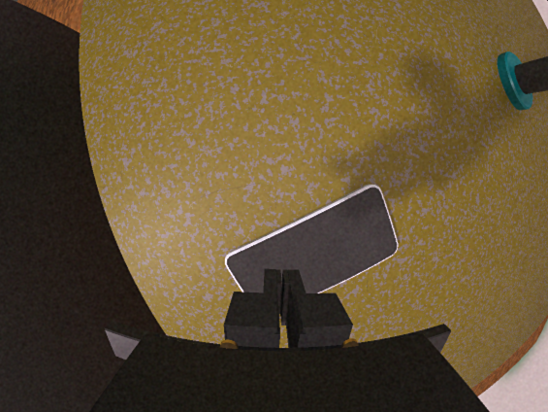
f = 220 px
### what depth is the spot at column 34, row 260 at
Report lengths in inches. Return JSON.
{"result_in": 9.1}

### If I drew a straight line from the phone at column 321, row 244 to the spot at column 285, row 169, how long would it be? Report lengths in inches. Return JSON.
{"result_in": 2.8}

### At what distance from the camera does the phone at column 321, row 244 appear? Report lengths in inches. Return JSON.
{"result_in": 7.2}

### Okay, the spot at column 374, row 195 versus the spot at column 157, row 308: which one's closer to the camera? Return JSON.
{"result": "spot at column 374, row 195"}

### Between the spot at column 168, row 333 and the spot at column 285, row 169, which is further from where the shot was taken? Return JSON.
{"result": "spot at column 168, row 333"}

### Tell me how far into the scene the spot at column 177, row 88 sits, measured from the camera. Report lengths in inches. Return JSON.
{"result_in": 6.5}

